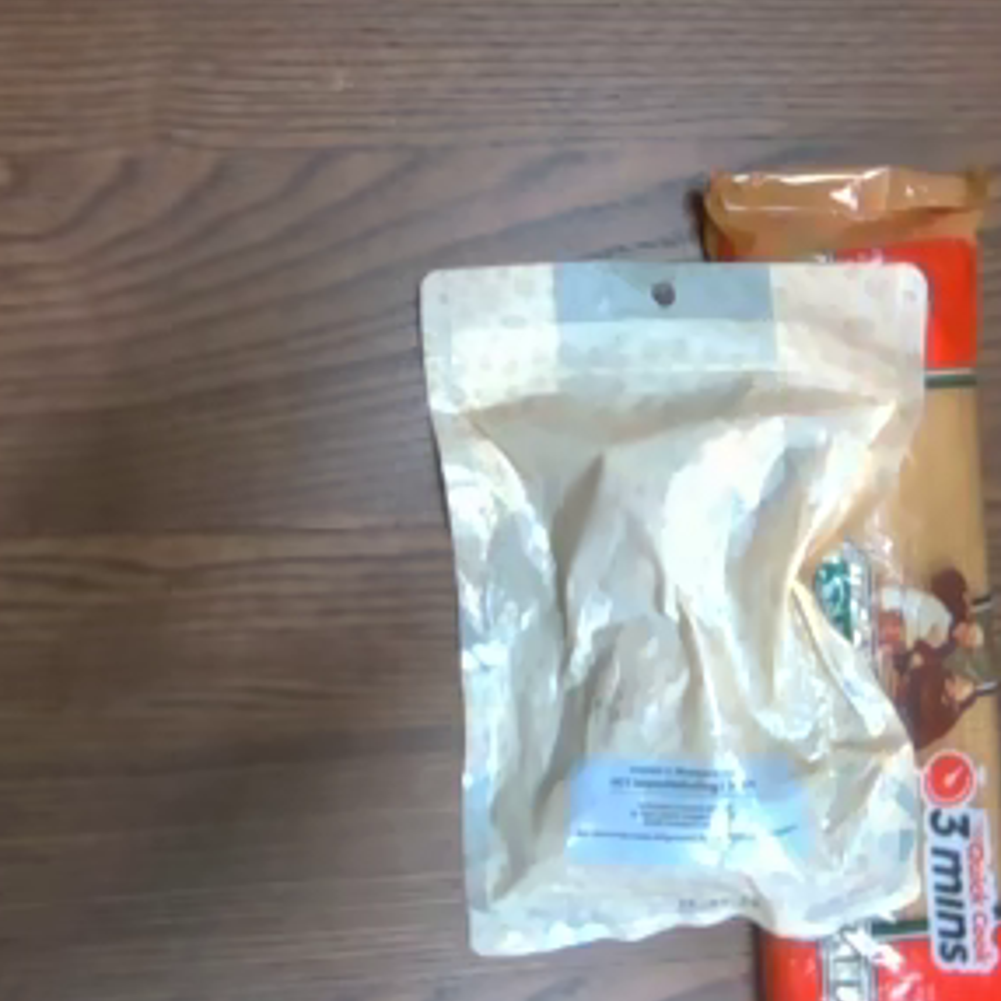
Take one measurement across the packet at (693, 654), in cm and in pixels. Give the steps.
Real span ≈ 21.9 cm
Opposite edges: (671, 268), (709, 921)
Span in pixels = √((709 − 671)² + (921 − 268)²) = 654 px
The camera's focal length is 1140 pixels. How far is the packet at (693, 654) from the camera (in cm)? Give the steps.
Depth = focal length × real span ÷ span in pixels = 1140 × 21.9 ÷ 654 = 38.2 cm
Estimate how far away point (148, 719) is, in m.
0.376
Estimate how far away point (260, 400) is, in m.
0.376
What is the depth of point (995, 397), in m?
0.407
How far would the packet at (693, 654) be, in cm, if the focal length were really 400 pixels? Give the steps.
Depth = focal length × real span ÷ span in pixels = 400 × 21.9 ÷ 654 = 13.4 cm
